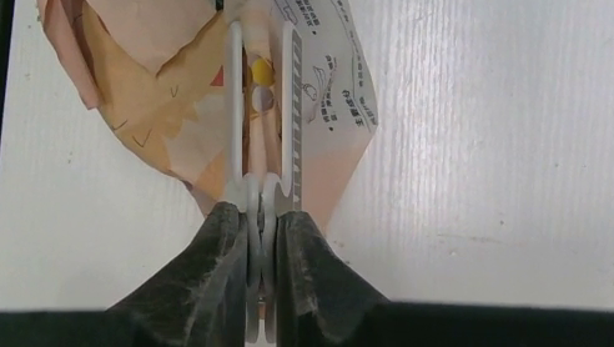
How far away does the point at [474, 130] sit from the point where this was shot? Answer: 299 millimeters.
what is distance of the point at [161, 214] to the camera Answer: 313 millimeters.
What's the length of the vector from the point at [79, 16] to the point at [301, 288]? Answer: 187 millimeters.
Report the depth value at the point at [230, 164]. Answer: 152 millimeters.
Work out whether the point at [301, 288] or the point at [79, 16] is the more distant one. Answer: The point at [79, 16].
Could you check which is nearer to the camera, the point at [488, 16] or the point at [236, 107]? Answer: The point at [236, 107].
